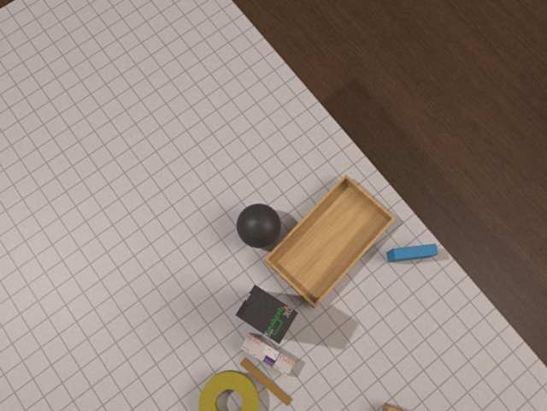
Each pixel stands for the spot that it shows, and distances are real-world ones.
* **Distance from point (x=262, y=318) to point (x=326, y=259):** 6.1 in
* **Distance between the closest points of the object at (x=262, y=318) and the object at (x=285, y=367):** 0.5 in
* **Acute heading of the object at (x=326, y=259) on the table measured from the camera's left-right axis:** 46 degrees
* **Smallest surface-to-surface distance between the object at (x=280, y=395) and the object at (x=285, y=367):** 0.3 in
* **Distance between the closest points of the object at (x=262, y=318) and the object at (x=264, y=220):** 2.0 in
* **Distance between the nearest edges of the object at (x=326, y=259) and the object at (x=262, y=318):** 0.9 in
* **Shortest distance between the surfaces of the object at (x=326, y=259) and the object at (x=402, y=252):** 0.8 in
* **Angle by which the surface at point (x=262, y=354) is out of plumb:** 90 degrees
